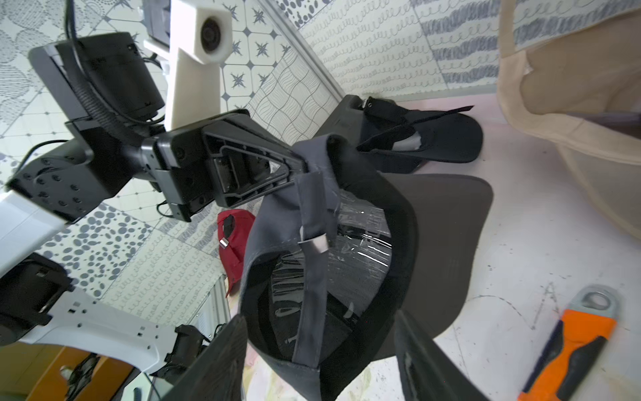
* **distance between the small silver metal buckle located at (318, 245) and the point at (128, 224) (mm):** 713
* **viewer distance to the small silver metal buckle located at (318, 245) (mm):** 157
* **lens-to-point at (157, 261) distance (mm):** 688
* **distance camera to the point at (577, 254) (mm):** 231
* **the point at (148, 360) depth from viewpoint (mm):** 400
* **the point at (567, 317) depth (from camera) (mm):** 208
